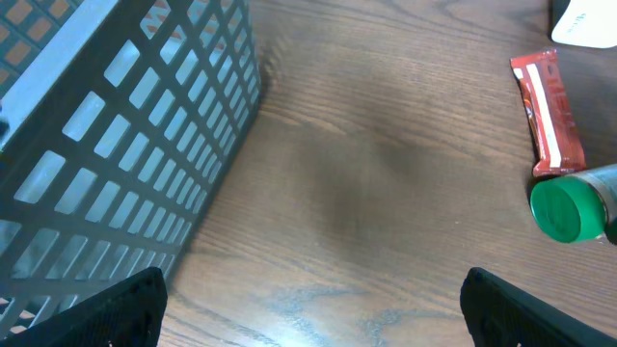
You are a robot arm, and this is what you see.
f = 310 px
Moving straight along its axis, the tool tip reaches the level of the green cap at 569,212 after 18.2 centimetres.
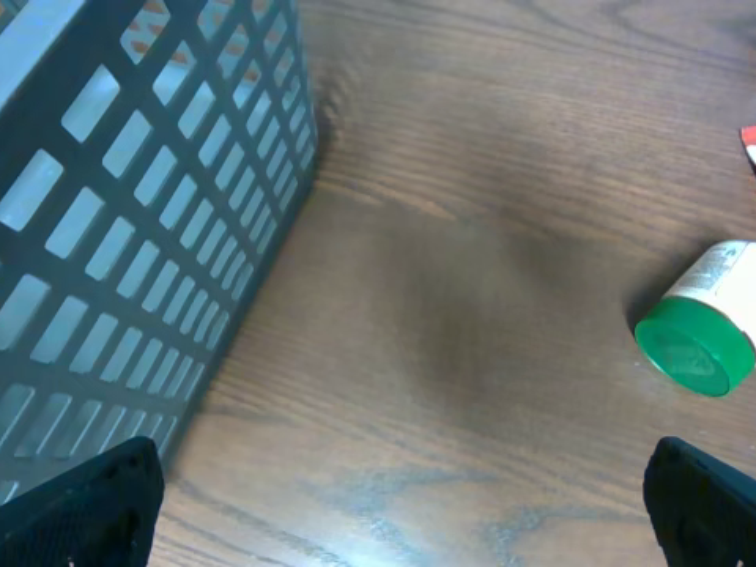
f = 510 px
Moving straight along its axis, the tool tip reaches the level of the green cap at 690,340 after 18.6 centimetres.
